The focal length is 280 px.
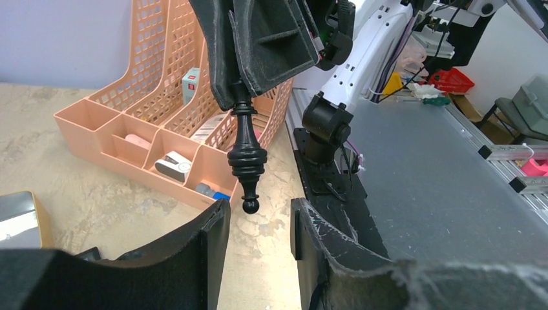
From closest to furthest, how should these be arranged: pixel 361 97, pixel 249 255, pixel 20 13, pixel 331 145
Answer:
pixel 249 255 → pixel 331 145 → pixel 20 13 → pixel 361 97

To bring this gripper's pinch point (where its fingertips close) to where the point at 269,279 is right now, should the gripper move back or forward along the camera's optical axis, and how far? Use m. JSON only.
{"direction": "forward", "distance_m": 0.258}

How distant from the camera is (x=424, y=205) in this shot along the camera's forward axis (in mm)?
558

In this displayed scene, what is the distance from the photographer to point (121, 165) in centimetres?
47.5

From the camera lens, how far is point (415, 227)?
513 millimetres

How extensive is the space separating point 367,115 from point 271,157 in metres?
0.340

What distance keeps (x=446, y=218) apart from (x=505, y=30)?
2.615 m

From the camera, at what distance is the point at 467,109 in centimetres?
252.2

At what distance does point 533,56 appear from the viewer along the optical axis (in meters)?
2.035

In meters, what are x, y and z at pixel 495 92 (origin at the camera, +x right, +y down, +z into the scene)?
(1.848, -0.559, 2.338)

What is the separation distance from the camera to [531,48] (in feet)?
6.744

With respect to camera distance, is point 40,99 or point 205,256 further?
point 40,99

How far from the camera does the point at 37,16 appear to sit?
58.7cm

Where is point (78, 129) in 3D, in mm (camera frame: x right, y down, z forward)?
(-327, -46, 450)

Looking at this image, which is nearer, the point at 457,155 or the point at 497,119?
the point at 457,155

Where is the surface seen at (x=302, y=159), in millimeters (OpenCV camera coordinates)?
(52, 5, 594)

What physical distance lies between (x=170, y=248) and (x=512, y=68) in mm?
2933

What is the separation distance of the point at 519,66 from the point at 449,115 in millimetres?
1945

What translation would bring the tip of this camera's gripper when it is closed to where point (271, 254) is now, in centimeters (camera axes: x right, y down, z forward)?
(-0.2, 12.7, 28.8)

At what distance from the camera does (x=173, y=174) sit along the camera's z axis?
46.4cm

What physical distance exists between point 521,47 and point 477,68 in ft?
1.439

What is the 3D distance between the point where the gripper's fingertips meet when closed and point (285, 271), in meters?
0.310

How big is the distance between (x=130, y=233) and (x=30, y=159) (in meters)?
0.251

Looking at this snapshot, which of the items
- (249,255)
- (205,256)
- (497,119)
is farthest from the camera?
(497,119)

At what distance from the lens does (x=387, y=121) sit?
76.6cm

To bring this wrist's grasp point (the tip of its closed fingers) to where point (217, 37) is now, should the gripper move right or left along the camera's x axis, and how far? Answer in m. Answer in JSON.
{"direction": "left", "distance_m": 0.023}

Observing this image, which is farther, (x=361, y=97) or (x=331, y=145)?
(x=361, y=97)
